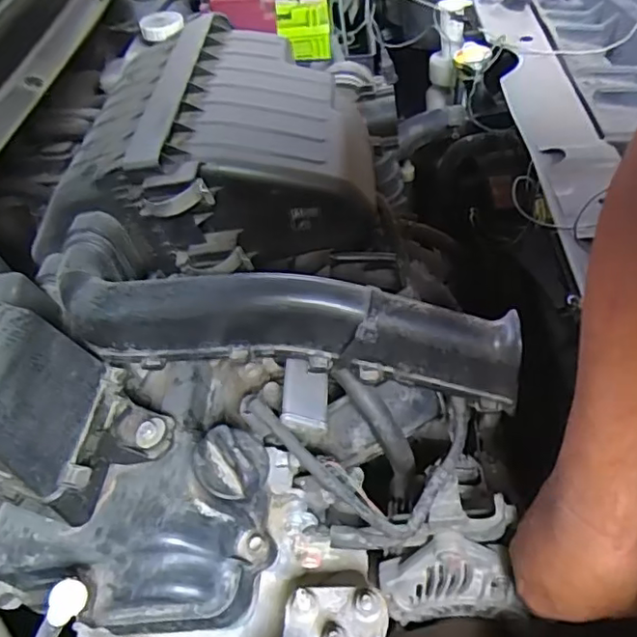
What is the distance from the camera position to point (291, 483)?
434 millimetres

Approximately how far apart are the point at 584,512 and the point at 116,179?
1.176 ft

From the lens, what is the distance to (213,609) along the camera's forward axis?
1.174 feet

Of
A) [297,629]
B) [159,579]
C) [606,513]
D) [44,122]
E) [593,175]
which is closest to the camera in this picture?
[606,513]

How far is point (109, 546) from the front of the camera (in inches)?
14.50

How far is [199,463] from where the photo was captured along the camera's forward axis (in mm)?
368

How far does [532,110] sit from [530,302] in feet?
0.643

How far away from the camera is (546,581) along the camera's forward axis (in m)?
0.359

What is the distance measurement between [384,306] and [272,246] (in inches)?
5.03

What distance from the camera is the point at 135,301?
1.230ft

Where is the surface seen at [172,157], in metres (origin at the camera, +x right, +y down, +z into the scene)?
(-0.100, -0.110, 0.410)

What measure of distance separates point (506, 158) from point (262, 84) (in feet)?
1.257

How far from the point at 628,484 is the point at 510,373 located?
102 mm

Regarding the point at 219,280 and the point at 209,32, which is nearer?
the point at 219,280

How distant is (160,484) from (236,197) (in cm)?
20.2

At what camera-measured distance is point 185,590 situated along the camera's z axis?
0.355 meters

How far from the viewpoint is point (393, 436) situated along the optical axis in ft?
1.383

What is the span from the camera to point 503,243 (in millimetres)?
601

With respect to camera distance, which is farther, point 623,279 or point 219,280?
point 219,280

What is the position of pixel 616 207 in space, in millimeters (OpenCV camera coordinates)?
(137, -51, 276)

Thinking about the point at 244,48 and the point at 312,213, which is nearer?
the point at 312,213

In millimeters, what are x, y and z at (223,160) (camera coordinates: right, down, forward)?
(-66, -110, 417)

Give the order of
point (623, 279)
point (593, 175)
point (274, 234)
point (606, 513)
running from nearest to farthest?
point (623, 279) → point (606, 513) → point (274, 234) → point (593, 175)
